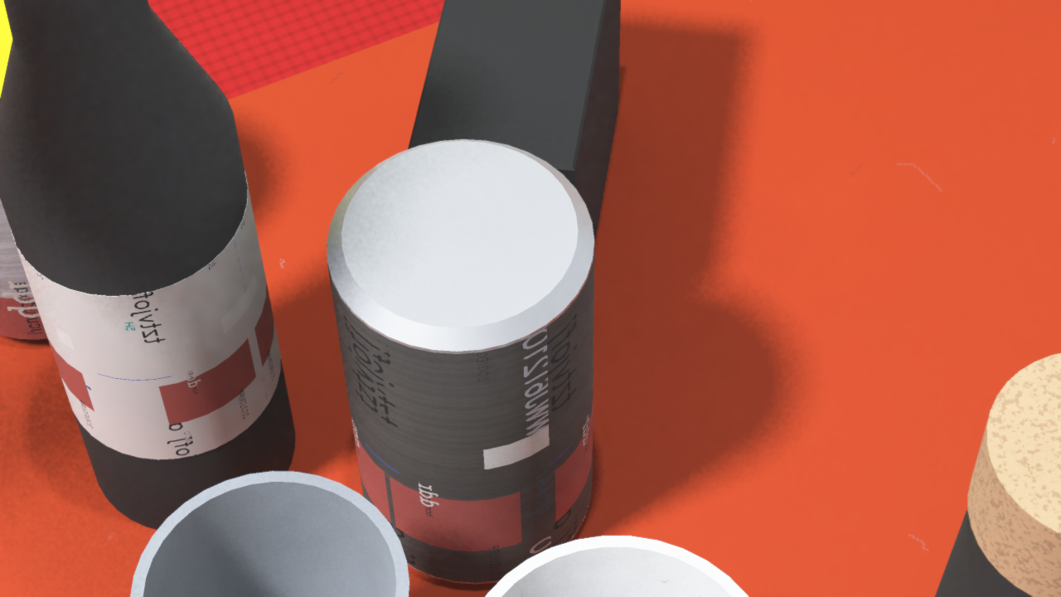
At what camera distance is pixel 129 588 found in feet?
2.001

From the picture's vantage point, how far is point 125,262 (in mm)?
517

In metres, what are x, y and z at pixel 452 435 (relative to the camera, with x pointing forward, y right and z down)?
(0.542, -0.019, 0.034)

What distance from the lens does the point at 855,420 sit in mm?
639

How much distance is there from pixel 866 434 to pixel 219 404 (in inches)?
7.56

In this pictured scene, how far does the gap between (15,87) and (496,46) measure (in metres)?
0.158

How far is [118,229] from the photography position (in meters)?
0.508

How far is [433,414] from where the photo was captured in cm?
53.6

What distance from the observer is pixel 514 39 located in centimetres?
61.0

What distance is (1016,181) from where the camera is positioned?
69.2 cm

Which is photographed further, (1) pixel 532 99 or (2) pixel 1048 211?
(2) pixel 1048 211

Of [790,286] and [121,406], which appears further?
[790,286]

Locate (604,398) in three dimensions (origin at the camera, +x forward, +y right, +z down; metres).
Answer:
(0.645, 0.022, 0.030)

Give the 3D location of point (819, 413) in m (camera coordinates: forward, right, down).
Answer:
(0.641, 0.086, 0.034)

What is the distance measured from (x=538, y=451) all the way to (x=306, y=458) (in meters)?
0.102

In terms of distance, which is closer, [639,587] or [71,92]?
[71,92]

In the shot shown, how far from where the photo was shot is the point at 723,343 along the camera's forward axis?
2.152 feet

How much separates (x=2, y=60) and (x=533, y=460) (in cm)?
18.6

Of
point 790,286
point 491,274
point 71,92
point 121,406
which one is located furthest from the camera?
point 790,286

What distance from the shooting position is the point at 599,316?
663mm

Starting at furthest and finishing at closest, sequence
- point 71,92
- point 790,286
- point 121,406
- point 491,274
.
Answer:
point 790,286
point 121,406
point 491,274
point 71,92

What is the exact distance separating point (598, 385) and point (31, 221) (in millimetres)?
199

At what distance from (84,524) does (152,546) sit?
11.7 centimetres
